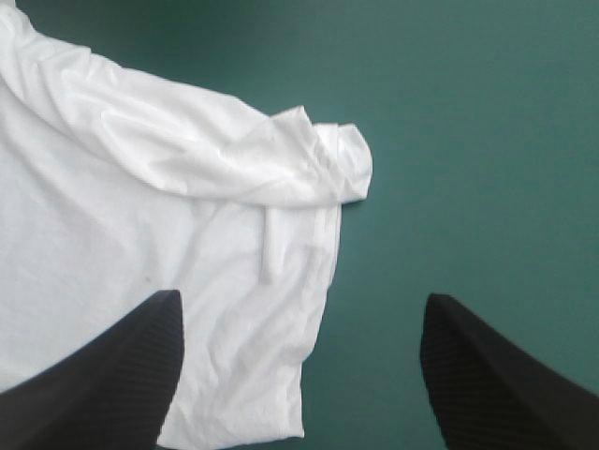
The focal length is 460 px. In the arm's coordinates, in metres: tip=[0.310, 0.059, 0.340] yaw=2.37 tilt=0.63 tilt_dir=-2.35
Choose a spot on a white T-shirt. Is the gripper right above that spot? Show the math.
White T-shirt: pixel (146, 183)
Where the gripper would land: (294, 327)
Offset right in the image ≈ -0.127 m
Offset up in the image ≈ 0.115 m
Image right, in the arm's axes = (cos(yaw), sin(yaw)) = (cos(2.37), sin(2.37)) = (-0.717, 0.697)
Image up, in the arm's axes = (-sin(yaw), cos(yaw)) = (-0.697, -0.717)
Move = offset right · image right + offset up · image up = -0.127 · (-0.717, 0.697) + 0.115 · (-0.697, -0.717) = (0.011, -0.171) m
New position = tip + move = (0.310, 0.059) + (0.011, -0.171) = (0.321, -0.112) m
Distance to move = √(0.011² + (-0.171)²) = 0.171 m
Lined up (within 0.02 m)? 0.171 ≥ 0.02, so no
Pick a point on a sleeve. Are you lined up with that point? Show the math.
Sleeve: pixel (192, 141)
Where the gripper would land: (294, 327)
Offset right in the image ≈ -0.092 m
Offset up in the image ≈ 0.155 m
Image right, in the arm's axes = (cos(yaw), sin(yaw)) = (cos(2.37), sin(2.37)) = (-0.717, 0.697)
Image up, in the arm's axes = (-sin(yaw), cos(yaw)) = (-0.697, -0.717)
Move = offset right · image right + offset up · image up = -0.092 · (-0.717, 0.697) + 0.155 · (-0.697, -0.717) = (-0.042, -0.175) m
New position = tip + move = (0.310, 0.059) + (-0.042, -0.175) = (0.268, -0.116) m
Distance to move = √((-0.042)² + (-0.175)²) = 0.180 m
Lined up (within 0.02 m)? 0.180 ≥ 0.02, so no
